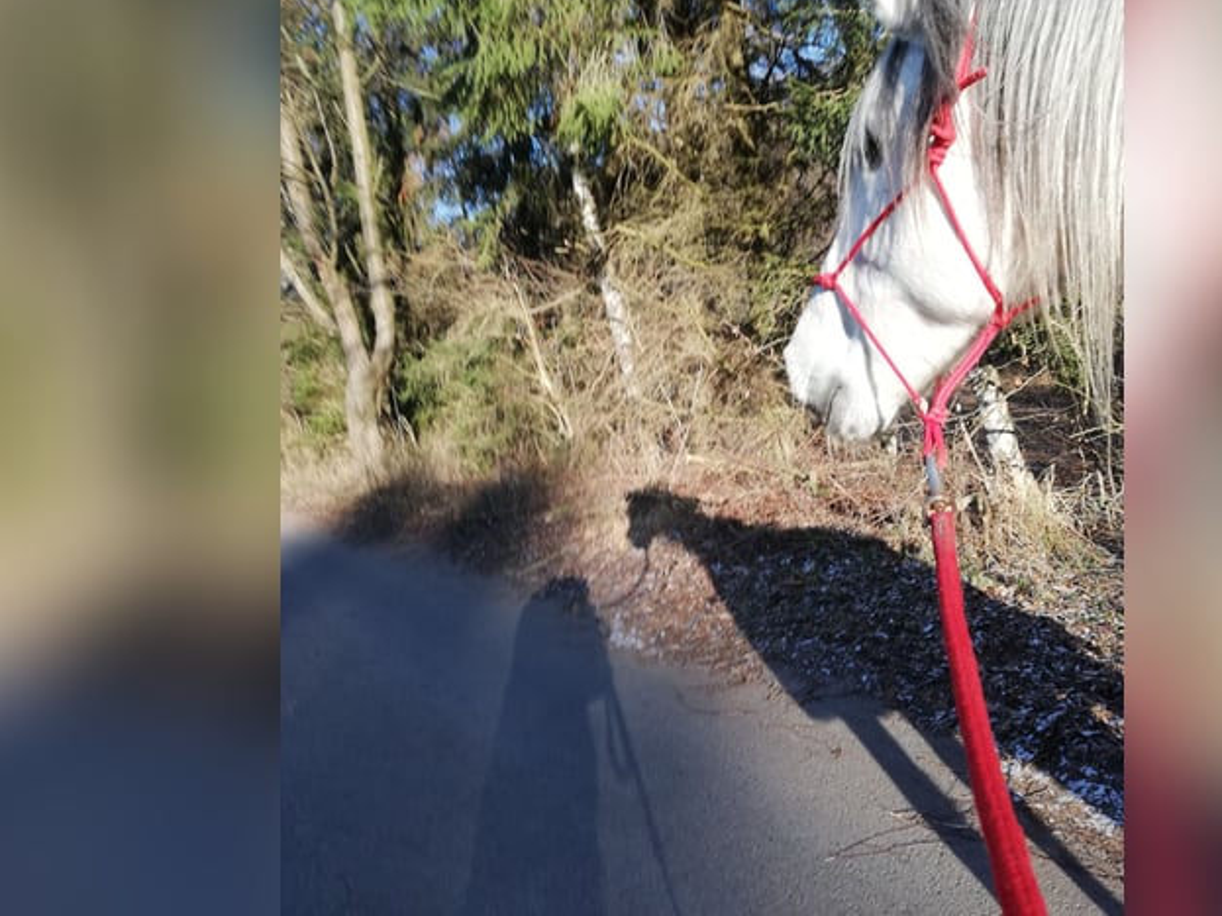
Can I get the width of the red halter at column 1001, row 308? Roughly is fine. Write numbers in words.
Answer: twenty-six centimetres
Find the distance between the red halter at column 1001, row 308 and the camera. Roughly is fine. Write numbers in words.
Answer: one hundred eight centimetres
